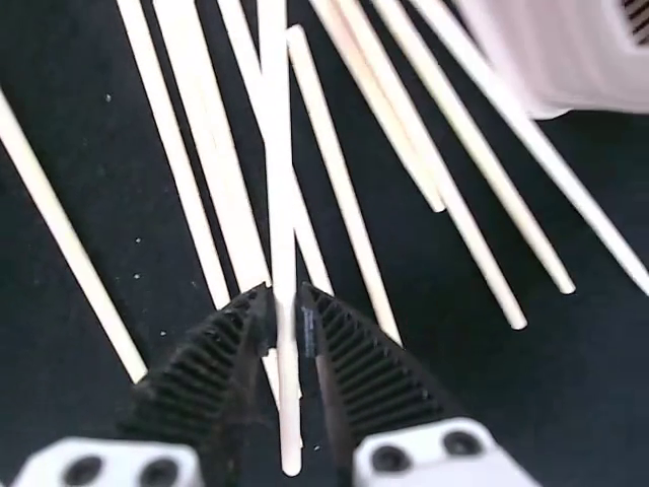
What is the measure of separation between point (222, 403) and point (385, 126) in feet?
0.349

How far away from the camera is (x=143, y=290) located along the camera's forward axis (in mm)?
160

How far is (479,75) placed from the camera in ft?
0.512

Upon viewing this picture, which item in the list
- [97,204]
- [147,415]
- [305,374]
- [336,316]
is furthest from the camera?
[305,374]

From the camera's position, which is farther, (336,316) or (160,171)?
(160,171)

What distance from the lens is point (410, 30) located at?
0.150 metres

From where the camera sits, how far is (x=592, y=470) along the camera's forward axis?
0.223m

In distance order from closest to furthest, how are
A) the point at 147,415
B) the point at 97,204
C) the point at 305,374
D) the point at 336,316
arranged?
the point at 147,415, the point at 336,316, the point at 97,204, the point at 305,374

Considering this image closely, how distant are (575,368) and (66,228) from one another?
0.688ft

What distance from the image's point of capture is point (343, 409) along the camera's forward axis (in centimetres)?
9.1

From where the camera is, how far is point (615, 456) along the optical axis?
0.732 feet

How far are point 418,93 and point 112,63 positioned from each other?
0.098 metres

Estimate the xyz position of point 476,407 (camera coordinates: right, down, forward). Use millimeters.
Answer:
(68, 73, 199)

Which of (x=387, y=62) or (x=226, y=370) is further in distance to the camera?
(x=387, y=62)

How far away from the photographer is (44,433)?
169 mm

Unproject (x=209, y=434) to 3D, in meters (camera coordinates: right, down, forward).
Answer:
(-0.019, 0.035, 0.081)

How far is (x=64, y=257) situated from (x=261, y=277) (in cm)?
6.5

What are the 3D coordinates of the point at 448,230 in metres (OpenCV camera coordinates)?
(0.049, -0.002, 0.173)

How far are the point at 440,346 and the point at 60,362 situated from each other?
5.60 inches

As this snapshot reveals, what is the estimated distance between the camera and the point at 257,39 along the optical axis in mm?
144

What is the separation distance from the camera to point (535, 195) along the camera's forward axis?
17.4 centimetres

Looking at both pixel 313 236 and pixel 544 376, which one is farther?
pixel 544 376
